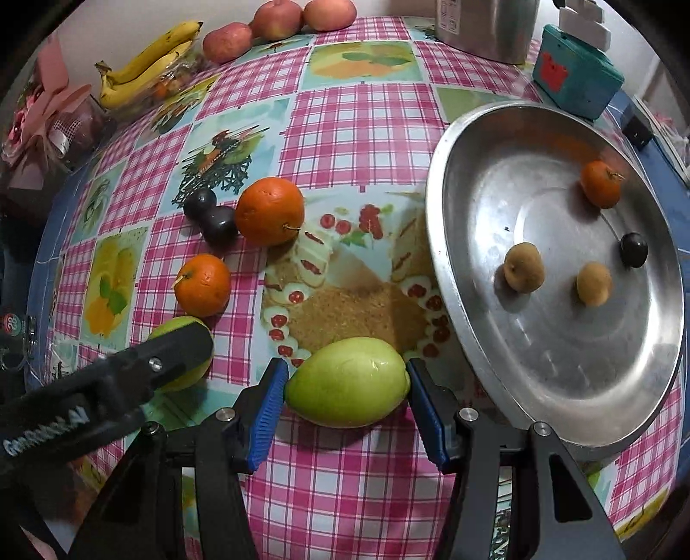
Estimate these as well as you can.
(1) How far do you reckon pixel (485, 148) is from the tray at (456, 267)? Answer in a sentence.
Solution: I'd say 9.4 centimeters.
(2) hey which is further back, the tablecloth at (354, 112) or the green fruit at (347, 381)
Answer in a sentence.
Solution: The farther one is the tablecloth.
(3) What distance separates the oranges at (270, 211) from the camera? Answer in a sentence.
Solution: I'd estimate 12.3 centimeters.
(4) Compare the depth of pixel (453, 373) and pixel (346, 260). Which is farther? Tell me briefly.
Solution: Pixel (346, 260), by depth.
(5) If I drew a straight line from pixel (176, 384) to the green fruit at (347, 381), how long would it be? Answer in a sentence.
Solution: That's roughly 9.4 centimeters.
